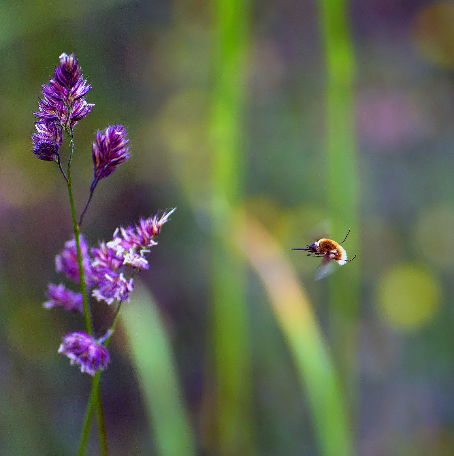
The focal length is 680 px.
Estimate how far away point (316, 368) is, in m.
0.252
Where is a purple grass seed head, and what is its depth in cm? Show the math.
Pixel: (64, 95)
Edge pixels: (58, 123), (73, 54)
Size in the image = √((73 − 58)² + (123 − 54)²) = 71 px
Real size ≈ 1.6 cm
Depth = focal length × real size / size in the image = 680 × 1.6 / 71 = 15.3 cm
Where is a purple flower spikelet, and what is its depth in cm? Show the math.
Pixel: (109, 151)
Edge pixels: (92, 191), (120, 125)
Size in the image = √((120 − 92)² + (191 − 125)²) = 72 px
Real size ≈ 1.7 cm
Depth = focal length × real size / size in the image = 680 × 1.7 / 72 = 16.1 cm
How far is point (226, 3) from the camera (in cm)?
25.2
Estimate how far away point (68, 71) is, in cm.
15.3
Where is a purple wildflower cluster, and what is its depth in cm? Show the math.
Pixel: (104, 255)
Edge pixels: (70, 55), (104, 367)
Size in the image = √((104 − 70)² + (367 − 55)²) = 314 px
Real size ≈ 7.4 cm
Depth = focal length × real size / size in the image = 680 × 7.4 / 314 = 16.0 cm
